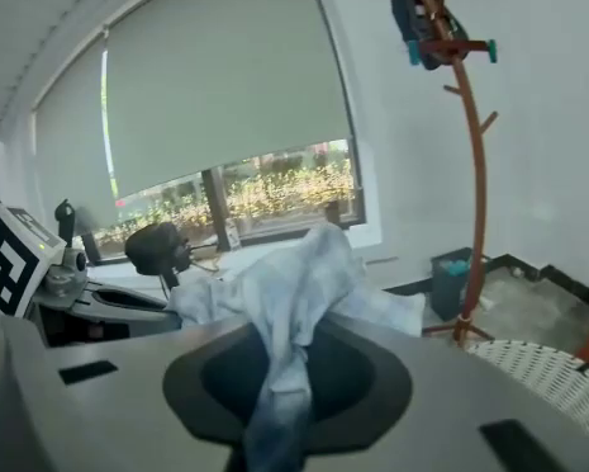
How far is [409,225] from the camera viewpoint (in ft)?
2.831

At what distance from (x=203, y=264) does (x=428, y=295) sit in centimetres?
131.2

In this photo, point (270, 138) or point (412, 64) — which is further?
point (270, 138)

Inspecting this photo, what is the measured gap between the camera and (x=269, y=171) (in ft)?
3.795

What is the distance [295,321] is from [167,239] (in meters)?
1.223

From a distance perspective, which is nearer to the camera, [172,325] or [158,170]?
[172,325]

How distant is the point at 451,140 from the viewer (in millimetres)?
715

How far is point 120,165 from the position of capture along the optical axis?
1.035 m

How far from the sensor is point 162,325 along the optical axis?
0.452ft

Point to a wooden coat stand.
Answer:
[473, 144]

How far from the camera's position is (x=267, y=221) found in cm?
126.9

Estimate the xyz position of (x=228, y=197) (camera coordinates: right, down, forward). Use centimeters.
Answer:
(-43.9, -25.3, 121.6)

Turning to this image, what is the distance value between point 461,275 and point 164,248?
1517 mm

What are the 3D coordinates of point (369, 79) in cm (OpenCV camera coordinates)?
(34.0, -69.0, 66.2)

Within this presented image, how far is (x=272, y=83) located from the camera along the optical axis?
2.796 feet

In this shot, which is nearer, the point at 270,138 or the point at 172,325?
the point at 172,325

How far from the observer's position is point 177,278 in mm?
1031
